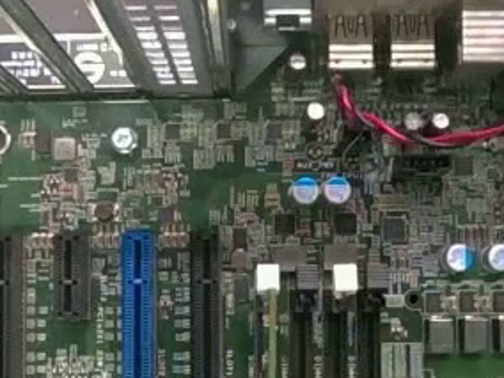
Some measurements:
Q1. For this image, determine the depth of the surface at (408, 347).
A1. About 211 millimetres.

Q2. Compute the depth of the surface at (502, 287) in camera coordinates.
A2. About 214 millimetres.

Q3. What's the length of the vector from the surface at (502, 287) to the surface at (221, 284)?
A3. About 87 millimetres.

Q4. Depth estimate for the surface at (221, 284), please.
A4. About 213 millimetres.

